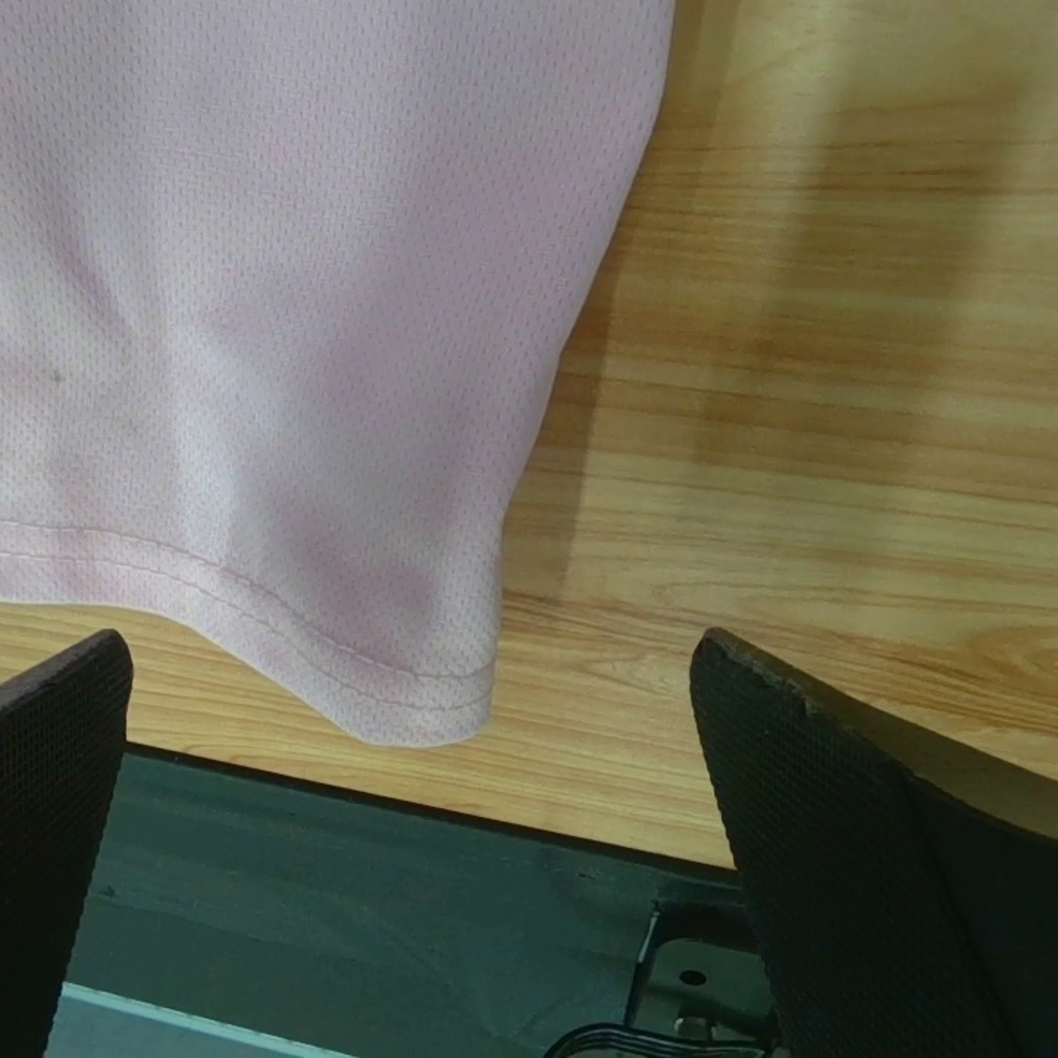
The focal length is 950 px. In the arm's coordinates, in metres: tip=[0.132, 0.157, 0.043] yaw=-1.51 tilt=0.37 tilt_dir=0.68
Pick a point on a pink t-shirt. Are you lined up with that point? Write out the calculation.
Pink t-shirt: at (75, 284)
Where the gripper would land: (438, 572)
Offset right in the picture ≈ -0.067 m
Offset up in the picture ≈ 0.043 m
Picture right, in the arm's axes = (cos(yaw), sin(yaw)) = (cos(-1.51), sin(-1.51)) = (0.061, -0.998)
Picture up, in the arm's axes = (-sin(yaw), cos(yaw)) = (0.998, 0.061)
Move = offset right × picture right + offset up × picture up = -0.067 × (0.061, -0.998) + 0.043 × (0.998, 0.061) = (0.039, 0.069) m
Goal = tip + move = (0.132, 0.157) + (0.039, 0.069) = (0.171, 0.226) m
Length of the move = √(0.039² + 0.069²) = 0.079 m
Lined up (within 0.02 m)? 0.079 ≥ 0.02, so no
